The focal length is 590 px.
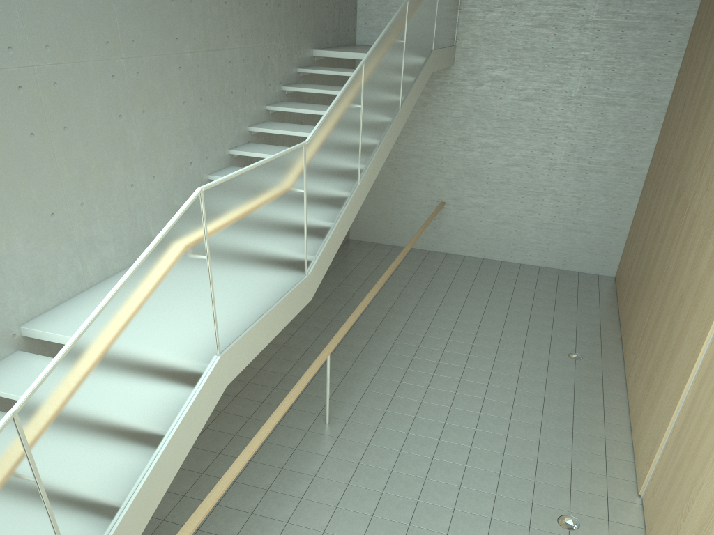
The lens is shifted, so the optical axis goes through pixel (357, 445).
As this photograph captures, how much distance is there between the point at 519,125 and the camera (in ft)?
30.0

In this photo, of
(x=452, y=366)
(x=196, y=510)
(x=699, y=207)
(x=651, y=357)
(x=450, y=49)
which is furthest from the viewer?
(x=450, y=49)

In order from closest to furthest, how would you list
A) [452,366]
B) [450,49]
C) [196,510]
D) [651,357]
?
[196,510]
[651,357]
[452,366]
[450,49]

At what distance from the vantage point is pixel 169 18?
4.97 metres

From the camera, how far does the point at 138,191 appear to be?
5.05 m

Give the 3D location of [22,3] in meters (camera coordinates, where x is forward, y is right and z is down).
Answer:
(3.65, -2.06, -2.72)

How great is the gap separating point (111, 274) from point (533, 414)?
172 inches

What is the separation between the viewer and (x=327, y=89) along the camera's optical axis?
708 cm

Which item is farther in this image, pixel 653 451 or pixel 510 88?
pixel 510 88

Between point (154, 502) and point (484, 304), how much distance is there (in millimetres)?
6634

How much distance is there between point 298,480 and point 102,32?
373cm

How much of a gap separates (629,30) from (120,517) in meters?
9.30

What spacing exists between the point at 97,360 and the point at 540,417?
15.9ft

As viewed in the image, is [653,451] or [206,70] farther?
[206,70]

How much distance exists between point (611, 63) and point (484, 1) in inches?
78.7

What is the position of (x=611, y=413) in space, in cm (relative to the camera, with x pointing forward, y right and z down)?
(651, 279, -34)

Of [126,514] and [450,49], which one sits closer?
[126,514]

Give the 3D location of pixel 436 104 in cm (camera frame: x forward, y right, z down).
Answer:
(932, 126, -535)

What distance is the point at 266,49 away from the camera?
661cm

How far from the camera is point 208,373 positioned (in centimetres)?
370

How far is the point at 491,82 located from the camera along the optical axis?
893 cm

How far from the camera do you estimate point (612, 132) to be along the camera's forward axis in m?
8.82

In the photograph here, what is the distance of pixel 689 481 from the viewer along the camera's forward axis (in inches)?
166
